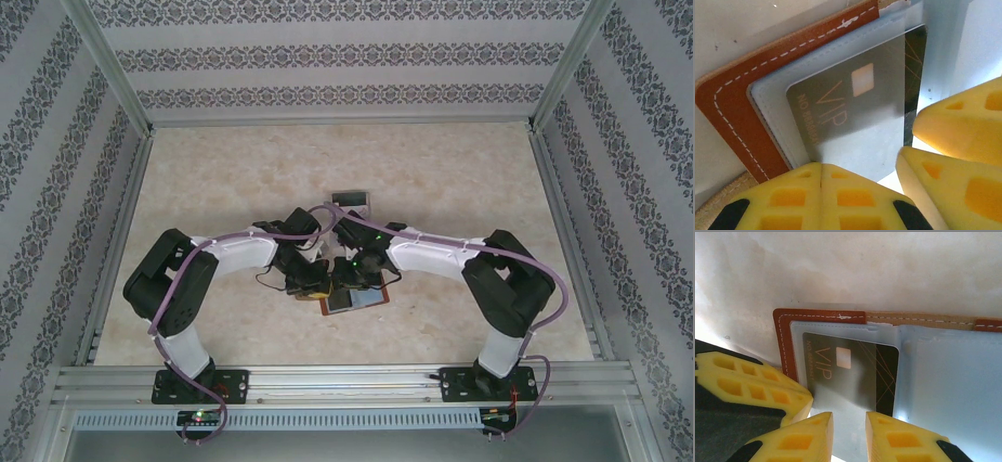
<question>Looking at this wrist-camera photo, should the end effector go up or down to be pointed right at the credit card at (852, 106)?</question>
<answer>up</answer>
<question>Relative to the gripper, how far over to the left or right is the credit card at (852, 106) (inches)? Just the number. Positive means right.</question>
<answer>0.4</answer>
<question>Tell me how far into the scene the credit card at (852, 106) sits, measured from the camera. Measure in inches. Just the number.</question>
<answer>3.2</answer>
